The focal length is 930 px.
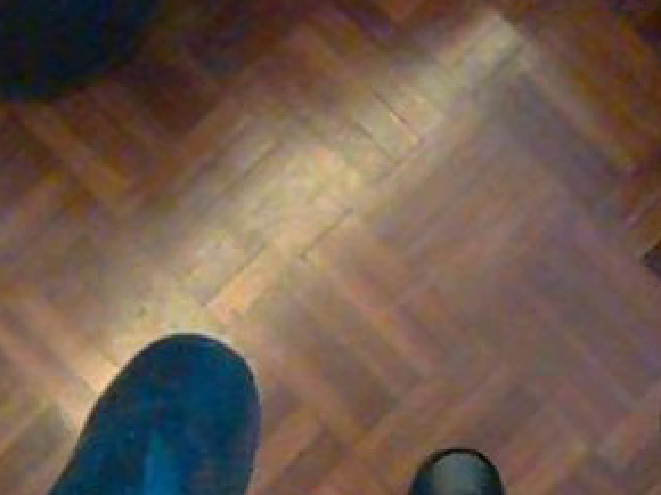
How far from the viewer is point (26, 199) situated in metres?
0.694

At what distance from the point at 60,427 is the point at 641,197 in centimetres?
45.6

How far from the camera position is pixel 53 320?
67.7 centimetres

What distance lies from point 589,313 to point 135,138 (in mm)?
357

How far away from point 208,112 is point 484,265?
0.763ft

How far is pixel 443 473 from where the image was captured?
639 millimetres

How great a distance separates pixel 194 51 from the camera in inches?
27.82

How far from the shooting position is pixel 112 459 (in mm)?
72

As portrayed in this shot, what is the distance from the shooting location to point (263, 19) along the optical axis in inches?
27.90

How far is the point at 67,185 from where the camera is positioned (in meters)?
0.695

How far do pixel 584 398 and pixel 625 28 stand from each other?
28.2 cm

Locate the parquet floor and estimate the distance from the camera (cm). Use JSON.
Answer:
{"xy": [415, 135], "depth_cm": 69.1}

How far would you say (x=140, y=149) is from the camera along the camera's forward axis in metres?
0.696

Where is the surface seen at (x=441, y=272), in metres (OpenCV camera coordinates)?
(0.080, 0.019, 0.670)

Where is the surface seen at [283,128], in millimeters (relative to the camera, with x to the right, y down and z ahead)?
(-34, -86, 694)
